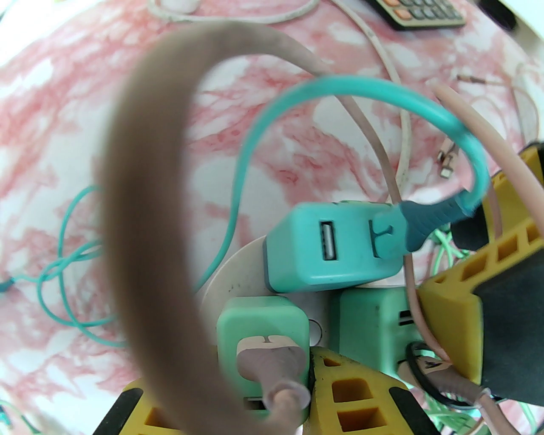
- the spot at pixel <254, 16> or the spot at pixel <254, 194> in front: spot at pixel <254, 194>
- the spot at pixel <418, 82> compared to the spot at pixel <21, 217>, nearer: spot at pixel <21, 217>
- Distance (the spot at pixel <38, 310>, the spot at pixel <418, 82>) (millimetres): 345
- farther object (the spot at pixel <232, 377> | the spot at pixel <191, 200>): spot at pixel <191, 200>
